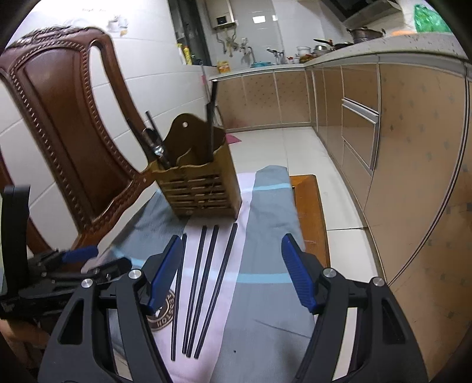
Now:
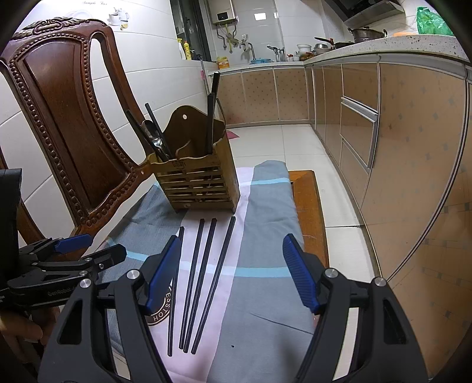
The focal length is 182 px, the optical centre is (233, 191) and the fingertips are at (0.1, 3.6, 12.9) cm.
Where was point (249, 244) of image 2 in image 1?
[251, 251]
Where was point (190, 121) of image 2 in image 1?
[190, 129]
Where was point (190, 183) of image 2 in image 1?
[192, 191]
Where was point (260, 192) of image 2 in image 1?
[262, 198]
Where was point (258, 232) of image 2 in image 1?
[260, 238]
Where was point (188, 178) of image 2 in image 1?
[189, 186]
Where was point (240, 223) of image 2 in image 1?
[242, 230]
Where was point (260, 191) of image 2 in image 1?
[262, 196]
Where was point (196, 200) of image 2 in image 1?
[198, 207]
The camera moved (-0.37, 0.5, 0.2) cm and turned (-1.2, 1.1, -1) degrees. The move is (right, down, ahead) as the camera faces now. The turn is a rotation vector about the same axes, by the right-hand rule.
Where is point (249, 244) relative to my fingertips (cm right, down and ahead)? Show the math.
Match in image 1: (251, 251)
Lens distortion: small
With the camera's turn undone = (251, 251) rotated by (1.2, -1.1, 1) degrees = (246, 247)
Shift in x = 246 - 249 = -3 px, too small to triangulate
Depth by eye ≈ 26.9 cm
Right of the camera ≈ 2.4 cm
Down from the camera ≈ 8.1 cm
Offset = (right, down, depth) - fingertips = (2.4, 8.1, 26.9) - (0.1, 3.6, 12.9) = (2.3, 4.5, 14.0) cm
Is that point where the fingertips would close? no
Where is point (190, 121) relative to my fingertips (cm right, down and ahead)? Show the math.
Match in image 1: (190, 129)
Lens distortion: small
With the camera's turn undone = (190, 129) rotated by (1.2, -1.1, 1) degrees = (187, 124)
Shift in x = 187 - 190 = -3 px, too small to triangulate
Depth by eye ≈ 30.7 cm
Right of the camera ≈ -7.9 cm
Down from the camera ≈ -12.8 cm
Offset = (right, down, depth) - fingertips = (-7.9, -12.8, 30.7) - (0.1, 3.6, 12.9) = (-8.0, -16.4, 17.8) cm
Is that point where the fingertips would close? no
